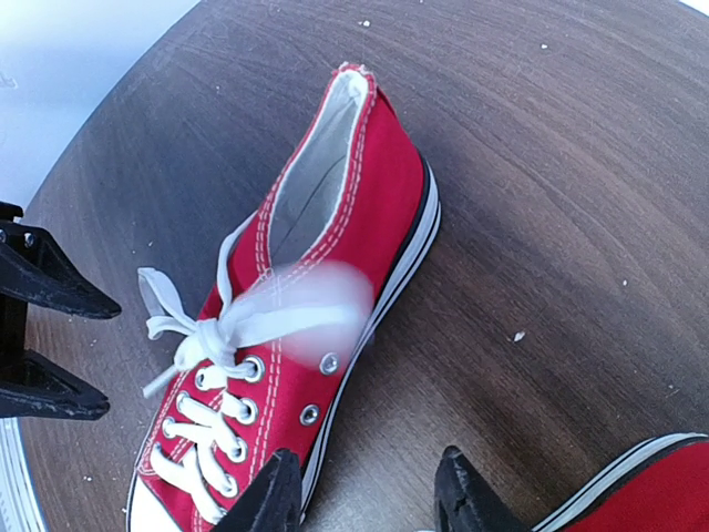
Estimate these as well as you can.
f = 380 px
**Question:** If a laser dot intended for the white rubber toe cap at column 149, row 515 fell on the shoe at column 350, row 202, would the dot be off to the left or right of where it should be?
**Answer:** Right

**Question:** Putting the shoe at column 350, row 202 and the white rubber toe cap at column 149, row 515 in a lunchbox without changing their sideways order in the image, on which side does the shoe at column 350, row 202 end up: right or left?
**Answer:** Right

